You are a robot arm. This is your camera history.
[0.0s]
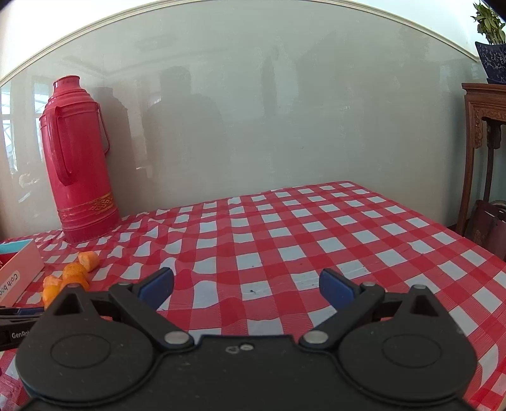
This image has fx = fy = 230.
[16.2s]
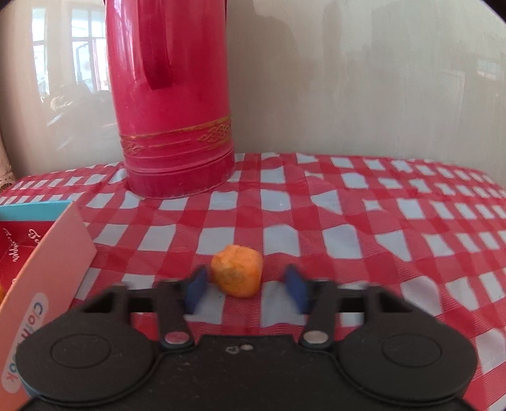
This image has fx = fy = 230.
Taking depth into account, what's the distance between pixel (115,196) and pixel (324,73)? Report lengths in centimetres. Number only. 34.8
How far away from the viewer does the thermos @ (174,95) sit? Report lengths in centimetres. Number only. 20.2
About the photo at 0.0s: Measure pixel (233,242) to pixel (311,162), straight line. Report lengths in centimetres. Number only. 34.0
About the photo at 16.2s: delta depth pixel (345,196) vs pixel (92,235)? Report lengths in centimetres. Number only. 3.4
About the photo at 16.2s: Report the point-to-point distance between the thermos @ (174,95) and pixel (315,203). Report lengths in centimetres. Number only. 17.8
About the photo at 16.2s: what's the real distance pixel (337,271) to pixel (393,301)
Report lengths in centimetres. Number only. 9.2
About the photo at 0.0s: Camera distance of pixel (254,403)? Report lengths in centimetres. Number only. 3.6
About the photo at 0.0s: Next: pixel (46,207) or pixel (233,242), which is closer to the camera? pixel (233,242)
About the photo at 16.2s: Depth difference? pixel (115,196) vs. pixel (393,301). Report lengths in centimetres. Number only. 19.3
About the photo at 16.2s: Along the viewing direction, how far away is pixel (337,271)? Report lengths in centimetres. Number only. 16.3
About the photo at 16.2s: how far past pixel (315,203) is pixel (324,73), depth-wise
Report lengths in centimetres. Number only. 7.0
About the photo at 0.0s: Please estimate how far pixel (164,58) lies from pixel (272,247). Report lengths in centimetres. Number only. 49.2
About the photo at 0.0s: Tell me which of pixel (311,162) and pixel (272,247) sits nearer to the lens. pixel (272,247)
